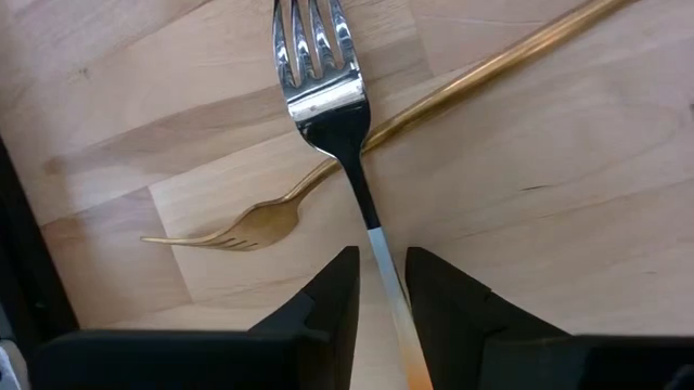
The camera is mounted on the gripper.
Q1. Gripper should avoid the silver fork at [326, 91]. Up or down in the image?
A1. Down

Q2. Is your hand currently to the right of the gold fork at [268, 221]?
A2. Yes

Q3. On which side of the gripper's jaws does the silver fork at [326, 91] appear in the photo, left or right?
A3. Left

Q4. The gold fork at [268, 221] remains still. In the picture, must the silver fork at [326, 91] travel down or up to get to it?
A4. Down

